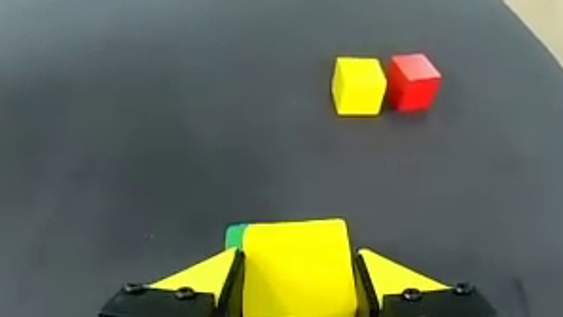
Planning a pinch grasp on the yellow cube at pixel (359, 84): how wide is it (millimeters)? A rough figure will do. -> 38
